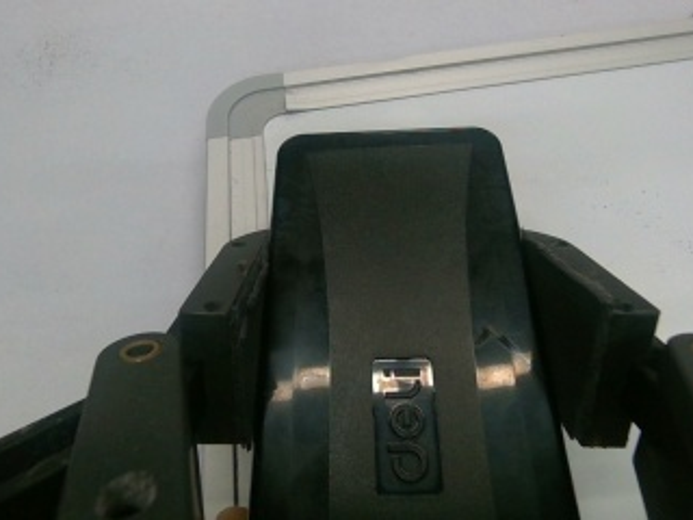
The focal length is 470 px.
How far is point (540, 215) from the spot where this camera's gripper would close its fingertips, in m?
0.05

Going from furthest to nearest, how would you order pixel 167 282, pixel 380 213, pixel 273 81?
pixel 273 81 → pixel 167 282 → pixel 380 213

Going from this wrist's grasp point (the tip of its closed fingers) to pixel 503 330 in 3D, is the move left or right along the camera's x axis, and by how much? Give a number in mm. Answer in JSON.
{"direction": "right", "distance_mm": 18}

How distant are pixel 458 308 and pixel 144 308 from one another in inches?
3.45

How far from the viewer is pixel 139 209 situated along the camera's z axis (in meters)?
0.14

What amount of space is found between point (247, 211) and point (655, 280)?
108mm

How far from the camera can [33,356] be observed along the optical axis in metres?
0.12

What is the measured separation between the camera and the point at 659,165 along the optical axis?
13.3 cm

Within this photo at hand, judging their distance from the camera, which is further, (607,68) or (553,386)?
(607,68)

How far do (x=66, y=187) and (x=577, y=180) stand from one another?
15.7cm

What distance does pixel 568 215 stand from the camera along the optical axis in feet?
0.42

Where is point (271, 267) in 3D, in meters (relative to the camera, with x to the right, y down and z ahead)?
(-0.014, 0.001, 0.091)

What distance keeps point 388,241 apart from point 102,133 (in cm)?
12.4

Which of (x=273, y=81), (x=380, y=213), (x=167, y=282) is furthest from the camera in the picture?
(x=273, y=81)

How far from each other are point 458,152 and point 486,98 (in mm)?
57

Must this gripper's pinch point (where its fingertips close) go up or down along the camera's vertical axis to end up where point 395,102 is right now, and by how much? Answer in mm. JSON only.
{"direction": "up", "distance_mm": 52}

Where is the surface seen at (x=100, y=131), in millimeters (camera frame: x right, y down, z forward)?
(-86, -45, 162)

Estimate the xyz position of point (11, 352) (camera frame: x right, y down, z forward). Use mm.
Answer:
(-89, 25, 124)

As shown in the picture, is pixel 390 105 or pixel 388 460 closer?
pixel 388 460

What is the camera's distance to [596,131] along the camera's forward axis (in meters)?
0.14

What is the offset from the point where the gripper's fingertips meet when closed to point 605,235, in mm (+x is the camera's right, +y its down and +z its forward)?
(60, -9, 14)

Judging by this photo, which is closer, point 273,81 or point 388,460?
point 388,460

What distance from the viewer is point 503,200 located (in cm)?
9.6

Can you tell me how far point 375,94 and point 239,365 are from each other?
0.349ft

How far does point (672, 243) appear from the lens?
12.3cm

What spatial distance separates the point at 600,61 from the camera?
0.488ft

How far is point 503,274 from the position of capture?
8.9 centimetres
